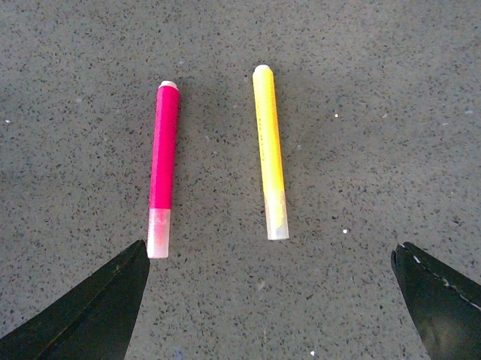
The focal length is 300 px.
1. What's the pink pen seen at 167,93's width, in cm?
1.5 centimeters
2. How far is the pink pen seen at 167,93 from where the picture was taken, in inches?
8.6 inches
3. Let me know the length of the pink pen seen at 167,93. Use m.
0.128 meters
